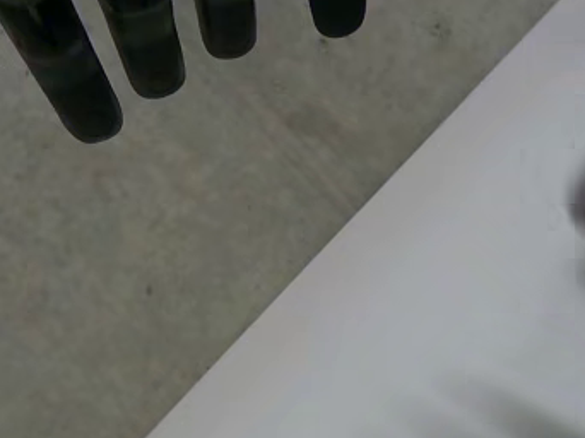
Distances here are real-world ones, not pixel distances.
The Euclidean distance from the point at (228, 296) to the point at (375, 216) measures 0.176 m.
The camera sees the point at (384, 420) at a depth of 0.374 m.
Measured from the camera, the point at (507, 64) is 0.746 m away.
